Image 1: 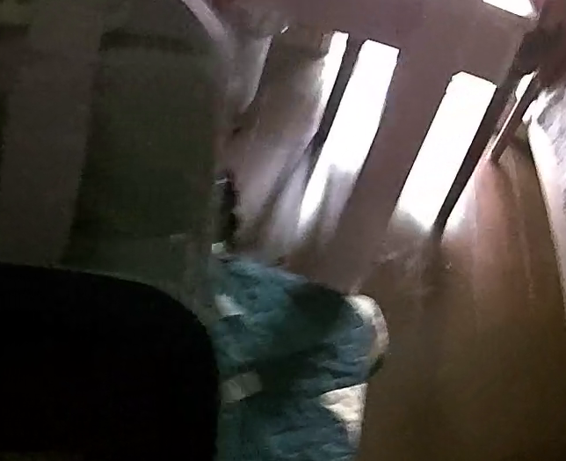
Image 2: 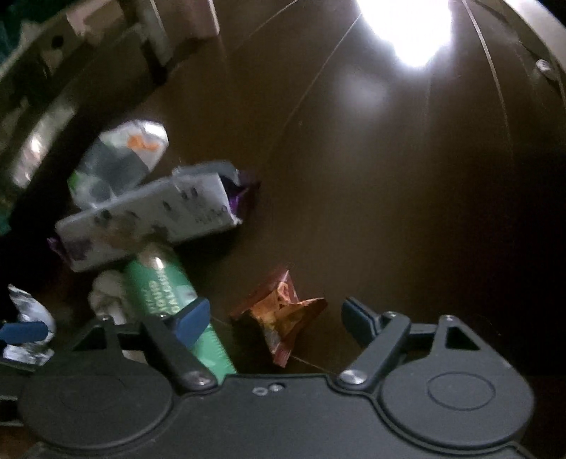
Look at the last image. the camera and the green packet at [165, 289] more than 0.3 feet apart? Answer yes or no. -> Yes.
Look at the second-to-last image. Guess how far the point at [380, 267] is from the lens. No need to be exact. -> The distance between the lens and the point at [380, 267] is 5 feet.
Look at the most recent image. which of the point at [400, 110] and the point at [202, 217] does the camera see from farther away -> Checking the point at [400, 110] against the point at [202, 217], the farther from the camera turns out to be the point at [400, 110].
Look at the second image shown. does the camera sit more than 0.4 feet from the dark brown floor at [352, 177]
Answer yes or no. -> Yes.
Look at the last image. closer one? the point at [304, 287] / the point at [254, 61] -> In the comparison between the point at [304, 287] and the point at [254, 61], the closer to the camera is the point at [304, 287].
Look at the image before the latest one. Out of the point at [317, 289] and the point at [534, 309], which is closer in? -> Looking at the point at [317, 289] and the point at [534, 309], the camera sits closer to the point at [317, 289].
